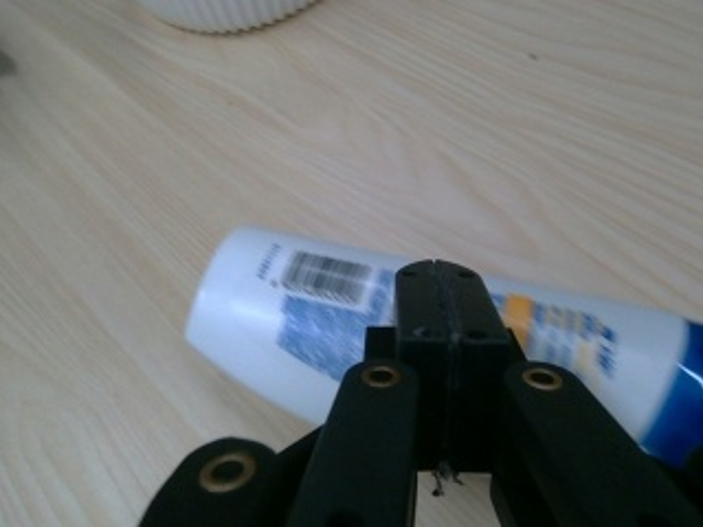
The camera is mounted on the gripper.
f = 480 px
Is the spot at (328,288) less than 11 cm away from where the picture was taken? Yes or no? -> No.
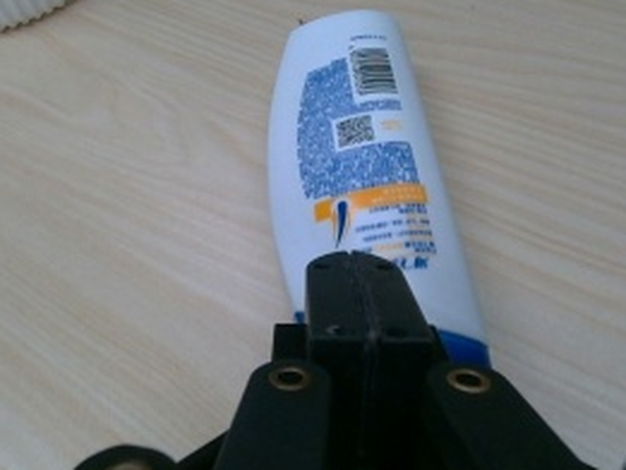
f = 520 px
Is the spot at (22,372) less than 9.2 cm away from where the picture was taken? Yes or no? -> No.
